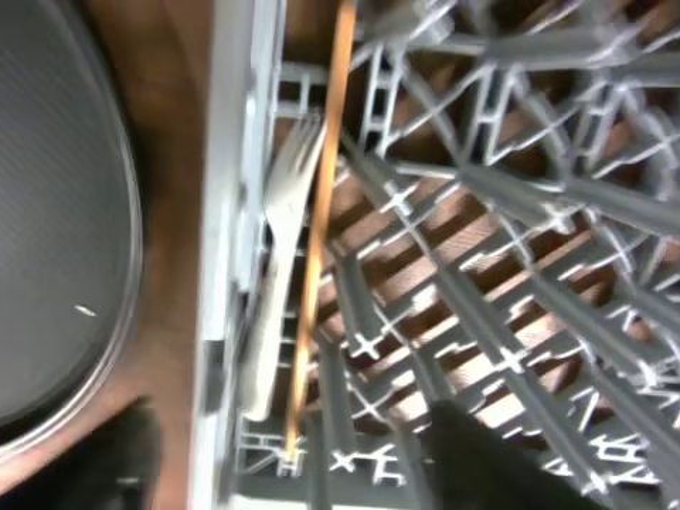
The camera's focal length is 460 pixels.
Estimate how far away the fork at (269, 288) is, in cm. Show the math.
Actual size ≈ 16.0 cm
Edge pixels: (245, 416), (303, 116)
Size in pixels = √((303 − 245)² + (416 − 116)²) = 306 px
Distance from the camera = focal length × actual size / size in pixels = 460 × 16.0 / 306 = 24.1 cm
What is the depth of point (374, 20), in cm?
19.9
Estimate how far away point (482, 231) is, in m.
0.242
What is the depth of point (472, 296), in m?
0.206
